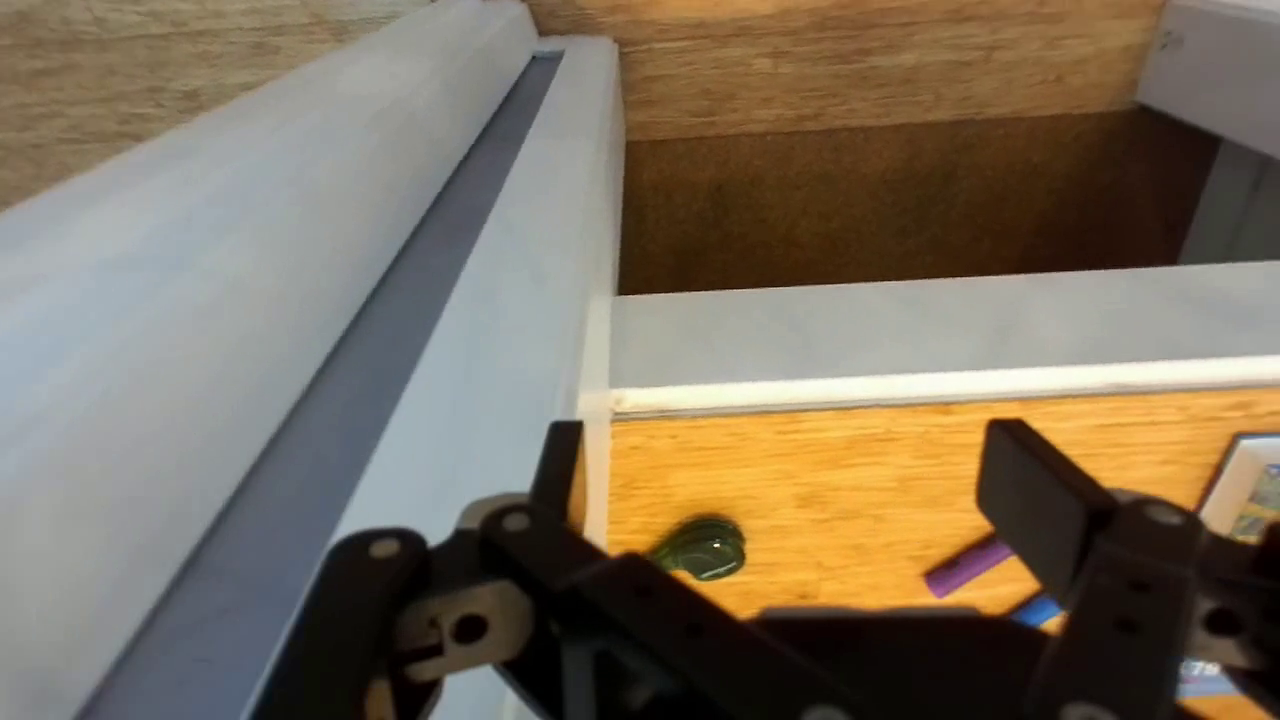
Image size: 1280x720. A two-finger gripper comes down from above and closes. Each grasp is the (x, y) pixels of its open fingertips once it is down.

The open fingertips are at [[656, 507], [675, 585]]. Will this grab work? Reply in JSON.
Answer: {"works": false, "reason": "slips"}

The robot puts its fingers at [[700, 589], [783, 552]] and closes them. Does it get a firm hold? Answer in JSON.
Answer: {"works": false, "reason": "misses"}

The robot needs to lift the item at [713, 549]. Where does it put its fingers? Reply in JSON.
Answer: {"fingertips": [[657, 516], [763, 557]]}

